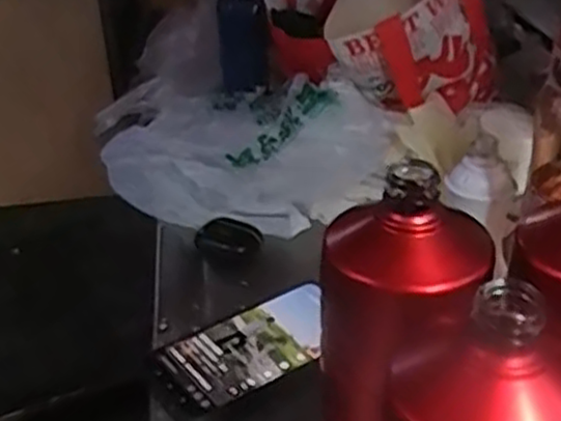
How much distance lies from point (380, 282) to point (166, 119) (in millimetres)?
597

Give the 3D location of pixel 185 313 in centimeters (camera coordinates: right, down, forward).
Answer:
(-8.0, 8.6, 63.5)

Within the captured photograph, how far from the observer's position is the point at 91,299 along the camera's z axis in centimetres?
174.9

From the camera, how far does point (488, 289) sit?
282 millimetres

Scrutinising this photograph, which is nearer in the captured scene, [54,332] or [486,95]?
[486,95]

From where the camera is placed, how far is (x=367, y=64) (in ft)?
2.519

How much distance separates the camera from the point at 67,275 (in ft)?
5.992

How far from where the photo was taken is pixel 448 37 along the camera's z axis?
78.7 cm

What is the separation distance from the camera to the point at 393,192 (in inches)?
14.74

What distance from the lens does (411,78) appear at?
78.4 cm

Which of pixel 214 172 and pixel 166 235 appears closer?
pixel 166 235

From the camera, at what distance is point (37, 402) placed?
1432 millimetres

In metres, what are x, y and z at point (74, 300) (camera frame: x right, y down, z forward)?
(-0.475, 0.206, 1.741)

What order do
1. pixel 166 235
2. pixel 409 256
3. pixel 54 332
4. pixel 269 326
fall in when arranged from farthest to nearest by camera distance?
pixel 54 332 > pixel 166 235 > pixel 269 326 > pixel 409 256

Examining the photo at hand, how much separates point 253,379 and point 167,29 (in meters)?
0.816

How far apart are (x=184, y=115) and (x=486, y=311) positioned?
673 mm

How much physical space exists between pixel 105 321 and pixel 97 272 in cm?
14.3

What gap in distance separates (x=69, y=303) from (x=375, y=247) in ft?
4.809

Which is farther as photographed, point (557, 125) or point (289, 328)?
point (289, 328)

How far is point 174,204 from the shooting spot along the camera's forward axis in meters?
0.782

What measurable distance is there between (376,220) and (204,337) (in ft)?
0.801

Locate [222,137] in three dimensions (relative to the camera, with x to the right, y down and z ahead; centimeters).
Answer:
(-6.5, -8.2, 85.7)

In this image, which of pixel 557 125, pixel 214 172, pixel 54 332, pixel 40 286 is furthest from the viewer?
pixel 40 286
